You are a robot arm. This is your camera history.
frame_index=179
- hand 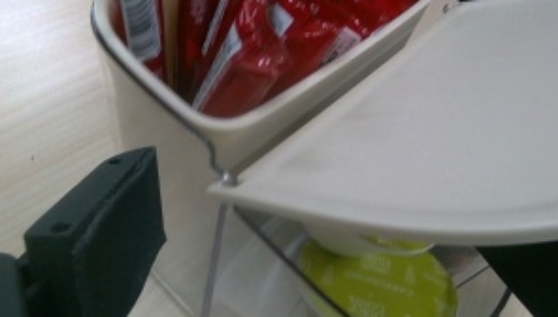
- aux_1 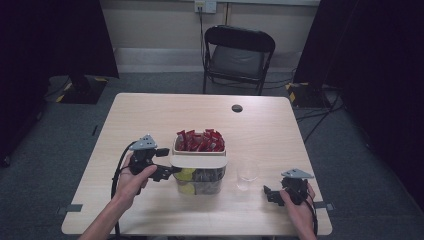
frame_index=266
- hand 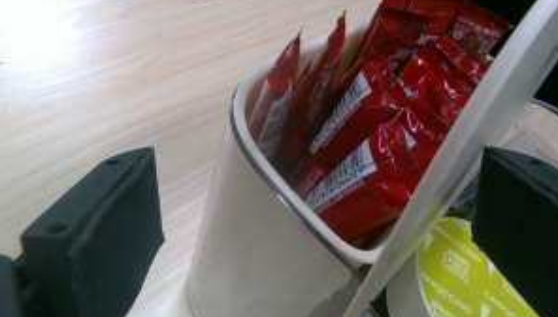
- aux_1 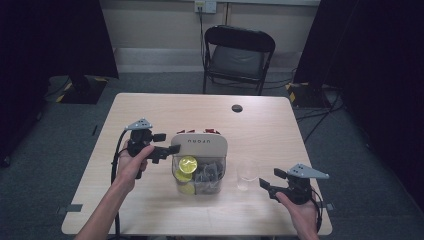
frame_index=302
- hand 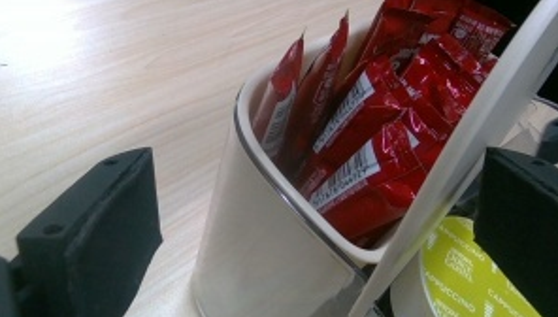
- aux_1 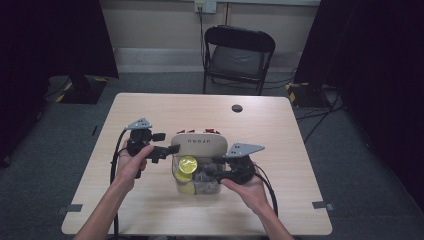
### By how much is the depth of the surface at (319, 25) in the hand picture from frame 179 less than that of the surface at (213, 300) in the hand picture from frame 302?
7.7 centimeters.

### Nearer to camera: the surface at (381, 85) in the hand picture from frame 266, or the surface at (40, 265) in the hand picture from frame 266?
The surface at (40, 265) in the hand picture from frame 266.

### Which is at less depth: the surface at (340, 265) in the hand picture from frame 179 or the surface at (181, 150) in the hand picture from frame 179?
The surface at (181, 150) in the hand picture from frame 179.

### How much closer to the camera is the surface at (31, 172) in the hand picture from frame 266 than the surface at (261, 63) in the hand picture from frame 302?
13.6 centimeters.

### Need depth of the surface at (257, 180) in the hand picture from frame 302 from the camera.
12.4 centimeters.

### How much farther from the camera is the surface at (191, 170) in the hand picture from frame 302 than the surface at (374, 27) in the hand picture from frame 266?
10.5 centimeters.

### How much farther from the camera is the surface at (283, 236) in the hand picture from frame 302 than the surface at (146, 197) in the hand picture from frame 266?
3.8 centimeters.

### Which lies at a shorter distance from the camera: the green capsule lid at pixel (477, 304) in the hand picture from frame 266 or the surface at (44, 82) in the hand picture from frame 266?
The green capsule lid at pixel (477, 304) in the hand picture from frame 266.

